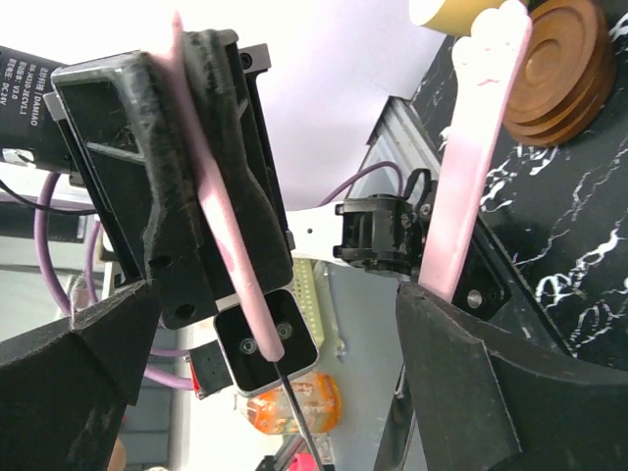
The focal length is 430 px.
Q: From where the camera stands, is point <385, 130> or point <152, 261> closer? Reply in plain English.
A: Point <152, 261> is closest.
Q: What's the distance from my viewpoint to point <498, 289>? Roughly is fine. Reply in plain English.
A: It's 44 cm away.
Q: is point <167, 226> nearer to camera compared to point <327, 288>
A: Yep
Q: When you look at this photo, can you tell me which of the two, point <145, 335> or point <376, 39>, is positioned farther away from the camera that took it? Reply in plain English.
A: Point <376, 39>.
Q: For the log: distance between point <376, 39> and point <167, 226>? Roughly is fine. Reply in plain English.
A: Best guess: 61 cm.
Q: Please determine how far apart point <327, 288> and point <385, 130> are. Roughly is fine. Reply in plain English.
A: That's roughly 33 cm.
